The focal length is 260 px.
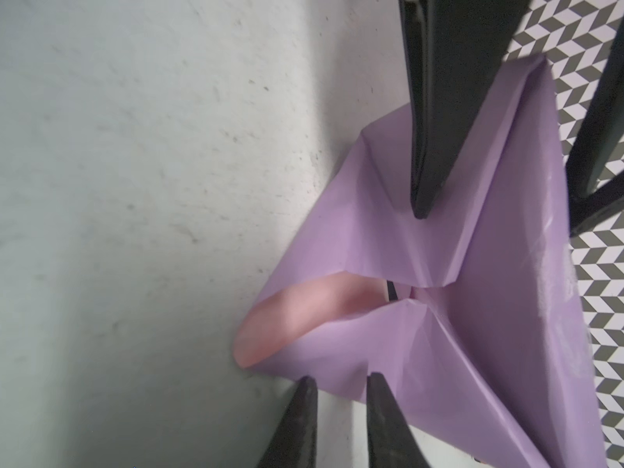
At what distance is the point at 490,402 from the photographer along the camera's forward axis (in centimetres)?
8.1

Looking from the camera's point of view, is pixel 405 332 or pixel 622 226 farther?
pixel 622 226

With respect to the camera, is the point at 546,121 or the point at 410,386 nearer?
the point at 546,121

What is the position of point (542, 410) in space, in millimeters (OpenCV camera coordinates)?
(73, 52, 75)

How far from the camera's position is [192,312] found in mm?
71

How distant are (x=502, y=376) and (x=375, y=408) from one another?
2.09 inches

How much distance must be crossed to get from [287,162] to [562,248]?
0.308ft

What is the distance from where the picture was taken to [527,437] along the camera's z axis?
3.06 inches

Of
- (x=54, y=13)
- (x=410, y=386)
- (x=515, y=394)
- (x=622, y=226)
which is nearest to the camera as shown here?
(x=54, y=13)

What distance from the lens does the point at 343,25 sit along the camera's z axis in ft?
0.47

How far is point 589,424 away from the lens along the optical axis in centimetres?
7.6

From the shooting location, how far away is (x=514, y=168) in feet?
0.26

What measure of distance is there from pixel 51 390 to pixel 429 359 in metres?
0.11

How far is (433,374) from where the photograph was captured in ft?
0.31

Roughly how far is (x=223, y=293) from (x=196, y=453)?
0.125 ft

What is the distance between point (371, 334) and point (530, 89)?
93 millimetres

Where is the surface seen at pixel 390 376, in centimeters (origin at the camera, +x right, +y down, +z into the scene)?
(3.3, 5.5, 10.3)

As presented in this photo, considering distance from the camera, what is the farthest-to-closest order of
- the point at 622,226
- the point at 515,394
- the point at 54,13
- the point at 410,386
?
the point at 622,226, the point at 410,386, the point at 515,394, the point at 54,13

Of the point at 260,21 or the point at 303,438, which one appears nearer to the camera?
the point at 303,438

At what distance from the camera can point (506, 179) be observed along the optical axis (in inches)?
3.24

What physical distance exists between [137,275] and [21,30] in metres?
0.05

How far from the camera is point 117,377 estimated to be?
0.06m

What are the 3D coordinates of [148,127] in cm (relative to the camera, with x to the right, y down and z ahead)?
(-4.1, -2.5, 7.0)
